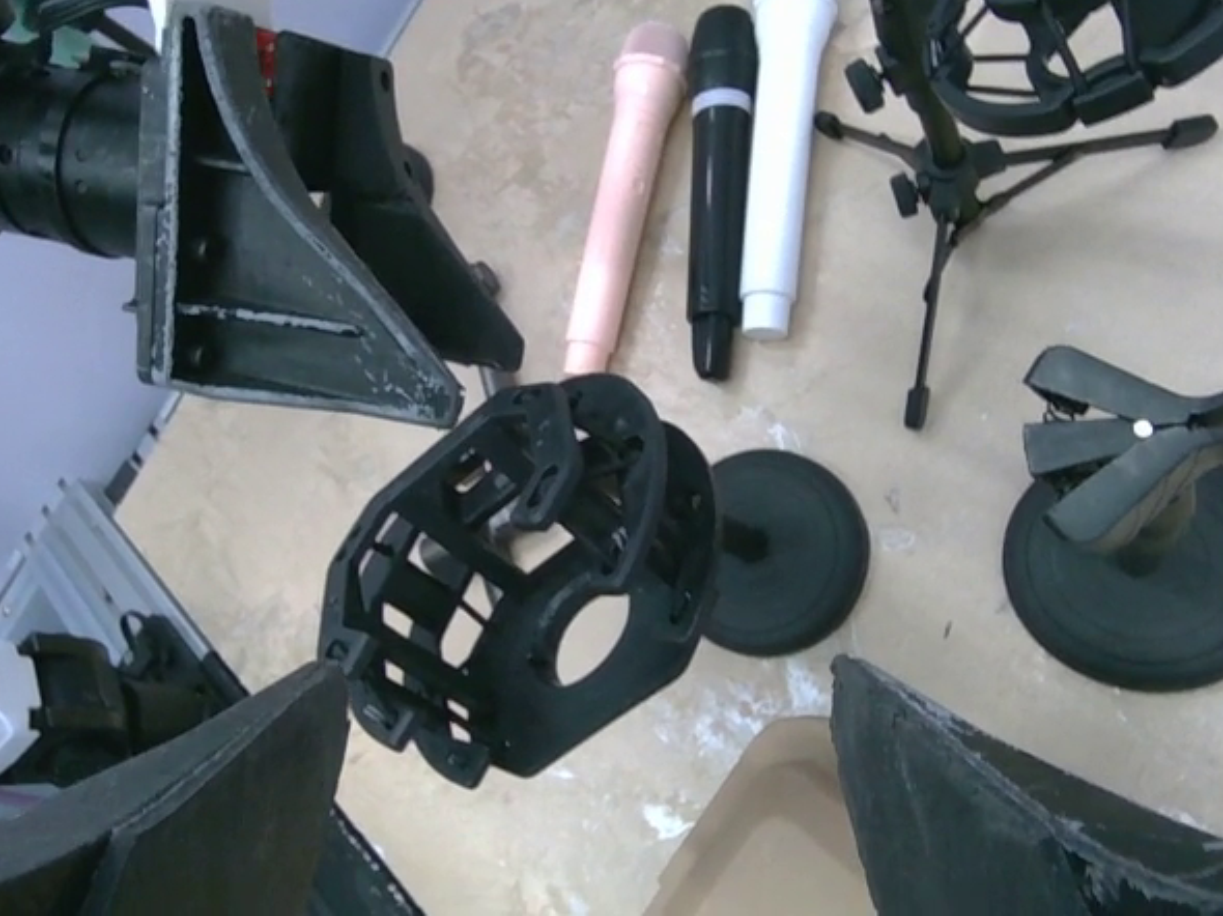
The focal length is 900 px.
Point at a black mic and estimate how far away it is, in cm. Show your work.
Position in the image: (722, 54)
Endpoints: (720, 380), (723, 5)
Size in pixels = sqrt((723 - 720)**2 + (380 - 5)**2) = 375 px
Actual size ~ 21.2 cm
Depth = focal length * actual size / size in pixels = 900 * 21.2 / 375 = 50.9 cm
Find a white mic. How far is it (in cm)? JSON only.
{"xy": [794, 3], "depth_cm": 47.9}
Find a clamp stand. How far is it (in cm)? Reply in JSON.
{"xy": [1184, 554], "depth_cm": 36.8}
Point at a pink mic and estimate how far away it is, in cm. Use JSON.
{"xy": [653, 54], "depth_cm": 53.1}
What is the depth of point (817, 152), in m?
0.495
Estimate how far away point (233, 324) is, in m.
0.227
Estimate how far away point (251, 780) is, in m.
0.105
